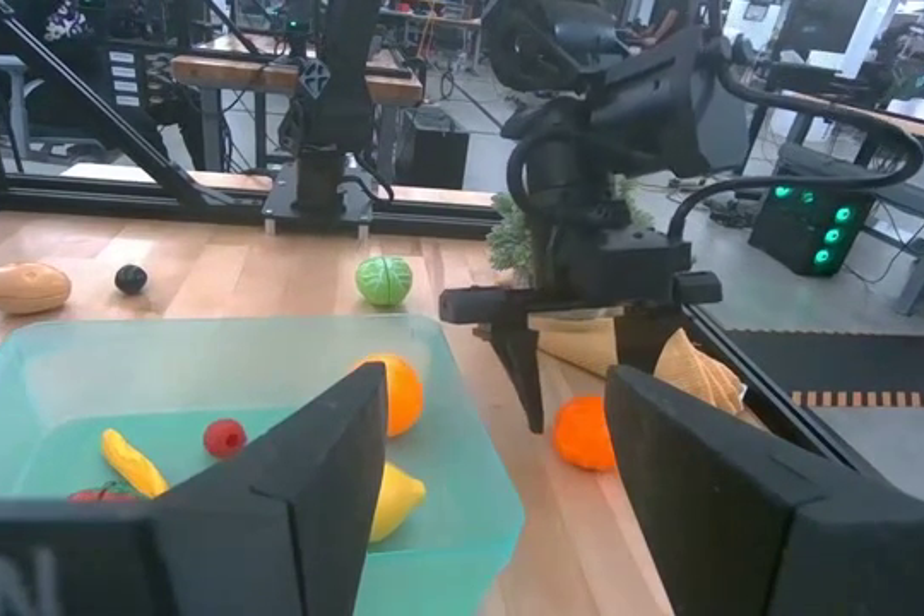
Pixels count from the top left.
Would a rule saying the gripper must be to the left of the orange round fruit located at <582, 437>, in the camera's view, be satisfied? yes
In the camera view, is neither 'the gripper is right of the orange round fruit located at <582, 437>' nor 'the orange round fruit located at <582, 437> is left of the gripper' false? no
